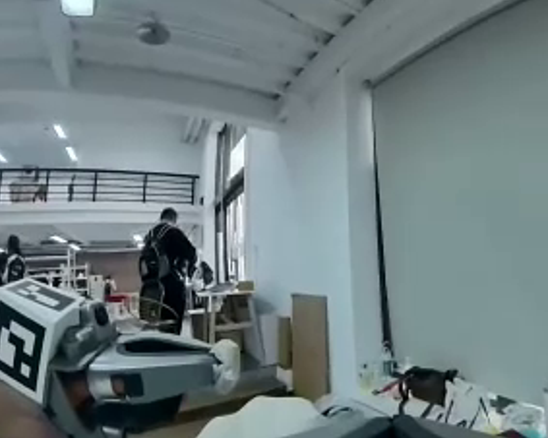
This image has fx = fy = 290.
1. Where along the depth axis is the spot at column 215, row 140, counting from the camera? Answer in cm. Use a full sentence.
From the lens, the spot at column 215, row 140 is about 744.6 centimetres away.
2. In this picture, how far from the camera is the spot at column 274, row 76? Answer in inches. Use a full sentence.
The spot at column 274, row 76 lies at roughly 105.9 inches from the camera.
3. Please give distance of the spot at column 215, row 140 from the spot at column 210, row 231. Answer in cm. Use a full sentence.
The spot at column 210, row 231 lies at a distance from the spot at column 215, row 140 of about 214.8 centimetres.
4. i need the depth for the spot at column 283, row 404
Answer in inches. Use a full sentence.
The distance between the lens and the spot at column 283, row 404 is 55.3 inches.
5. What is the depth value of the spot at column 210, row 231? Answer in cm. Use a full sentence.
The spot at column 210, row 231 lies at roughly 702.9 centimetres from the camera.
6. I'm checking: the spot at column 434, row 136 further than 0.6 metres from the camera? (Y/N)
Y
